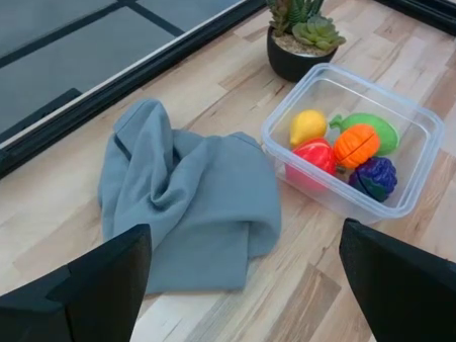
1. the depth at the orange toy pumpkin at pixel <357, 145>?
Around 35.9 cm.
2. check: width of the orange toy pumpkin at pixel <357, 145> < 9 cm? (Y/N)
Y.
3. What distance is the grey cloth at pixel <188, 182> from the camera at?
Around 30.3 cm.
